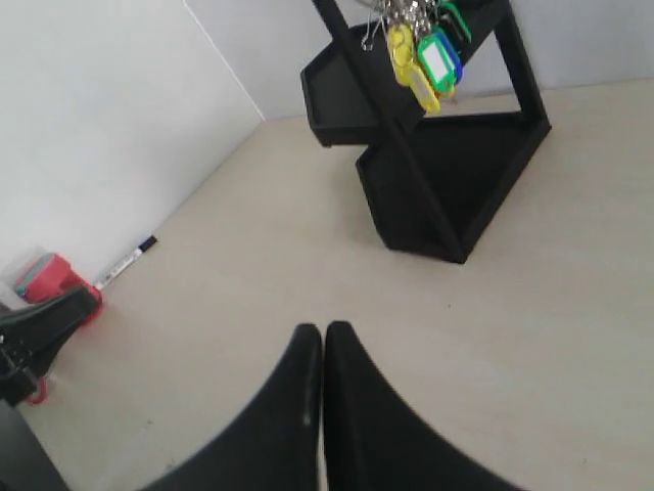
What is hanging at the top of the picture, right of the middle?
Colourful key tags on rings

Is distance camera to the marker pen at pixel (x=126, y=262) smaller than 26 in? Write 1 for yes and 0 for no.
0

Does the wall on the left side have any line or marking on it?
Yes, a thin, pale straight line runs diagonally down the wall.

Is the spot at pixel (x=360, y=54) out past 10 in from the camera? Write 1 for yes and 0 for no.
1

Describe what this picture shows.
A dark gripper reaches over a pale tabletop with a black tray-like stand hung with colourful key tags, while a marker and a red object sit near the wall on the left.

